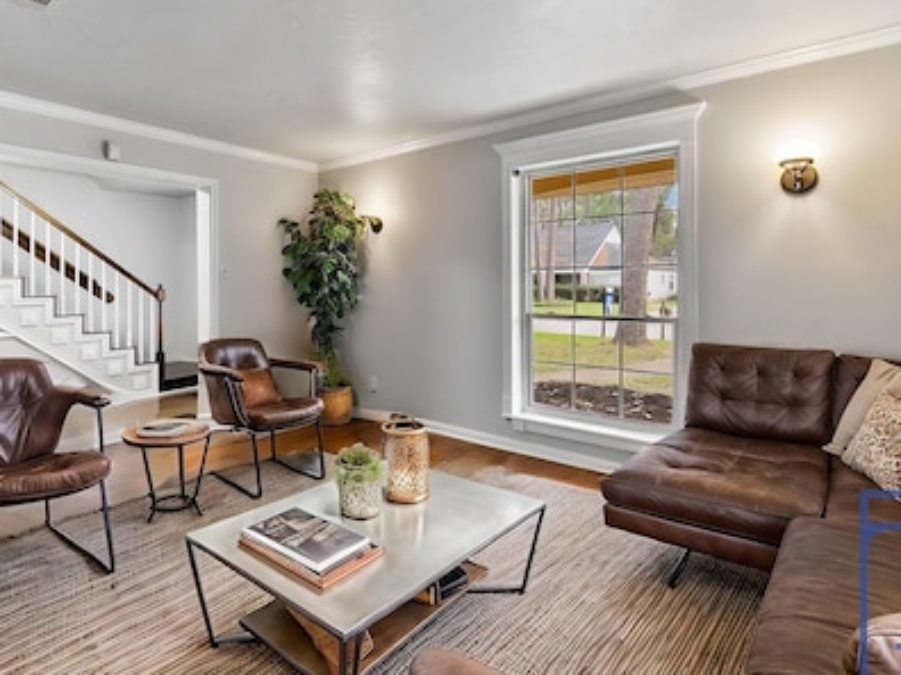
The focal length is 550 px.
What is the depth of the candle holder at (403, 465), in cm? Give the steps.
Opposite edges: (405, 416), (407, 504)
True span ~ 33.8 cm
Span in the image = sqrt((407 - 405)**2 + (504 - 416)**2) = 88 px
Depth = focal length * true span / span in the image = 550 * 33.8 / 88 = 211.2 cm
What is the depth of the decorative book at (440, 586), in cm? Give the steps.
Opposite edges: (417, 602), (465, 568)
True span ~ 21.3 cm
Span in the image = sqrt((465 - 417)**2 + (602 - 568)**2) = 59 px
Depth = focal length * true span / span in the image = 550 * 21.3 / 59 = 198.6 cm
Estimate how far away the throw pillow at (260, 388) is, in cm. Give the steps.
Opposite edges: (240, 390), (277, 384)
True span ~ 25.6 cm
Span in the image = sqrt((277 - 240)**2 + (390 - 384)**2) = 37 px
Depth = focal length * true span / span in the image = 550 * 25.6 / 37 = 380.5 cm
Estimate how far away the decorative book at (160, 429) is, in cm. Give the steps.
Opposite edges: (139, 429), (187, 426)
True span ~ 25.8 cm
Span in the image = sqrt((187 - 139)**2 + (429 - 426)**2) = 48 px
Depth = focal length * true span / span in the image = 550 * 25.8 / 48 = 295.6 cm
